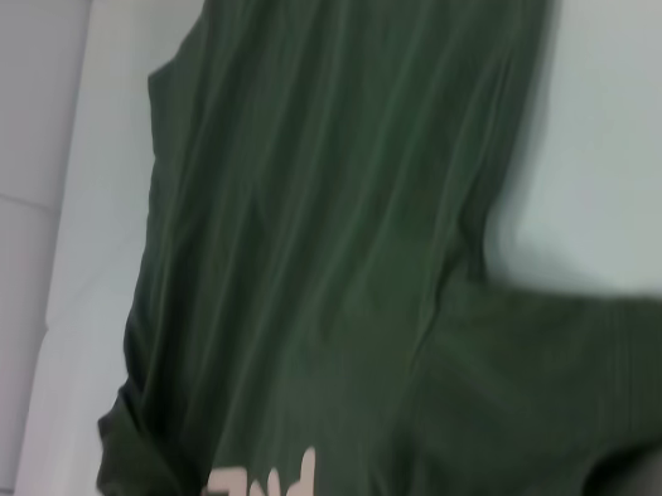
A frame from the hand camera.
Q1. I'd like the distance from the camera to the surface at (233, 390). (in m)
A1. 0.487 metres or so.

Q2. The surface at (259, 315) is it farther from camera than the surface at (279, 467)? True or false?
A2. true

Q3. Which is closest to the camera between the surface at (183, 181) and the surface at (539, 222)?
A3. Pretty sure it's the surface at (539, 222).

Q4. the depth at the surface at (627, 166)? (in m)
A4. Around 0.273 metres.

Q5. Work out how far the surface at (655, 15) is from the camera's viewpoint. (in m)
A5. About 0.279 metres.

